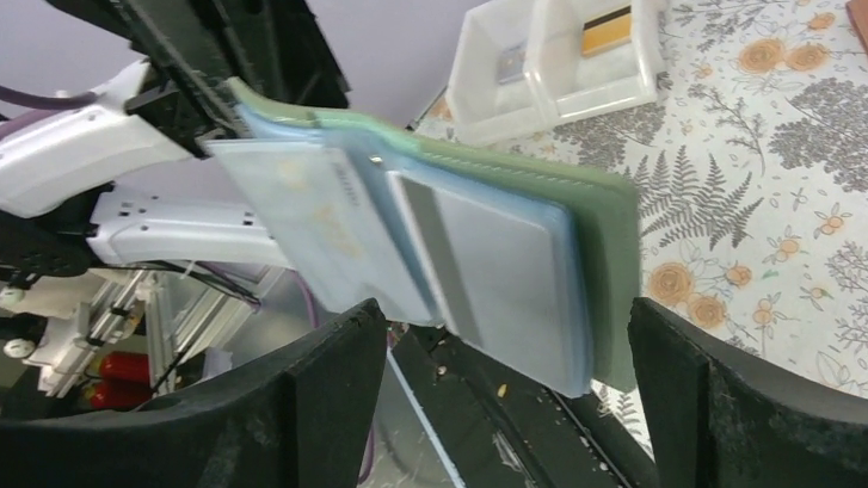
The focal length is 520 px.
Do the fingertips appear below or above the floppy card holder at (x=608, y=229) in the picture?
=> Below
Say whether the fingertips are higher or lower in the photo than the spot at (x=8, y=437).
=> Higher
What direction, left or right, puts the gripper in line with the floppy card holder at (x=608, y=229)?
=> Right
